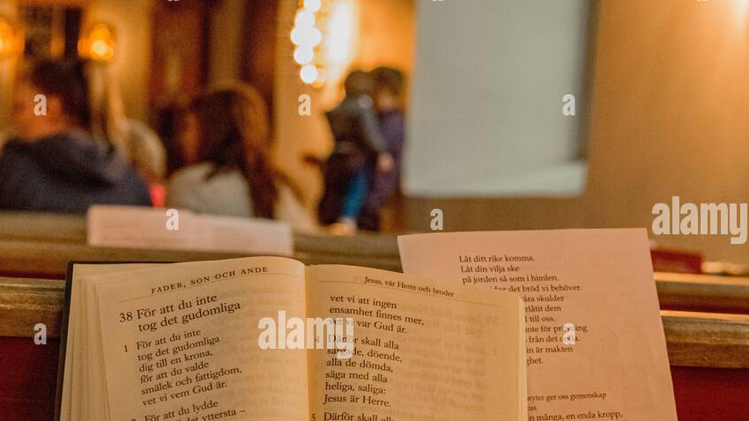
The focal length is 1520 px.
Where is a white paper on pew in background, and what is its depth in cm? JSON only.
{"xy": [186, 233], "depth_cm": 151.2}
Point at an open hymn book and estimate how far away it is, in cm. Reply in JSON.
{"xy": [291, 419], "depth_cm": 80.8}
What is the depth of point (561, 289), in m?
0.886
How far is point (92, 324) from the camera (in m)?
0.822
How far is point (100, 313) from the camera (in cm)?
82.2
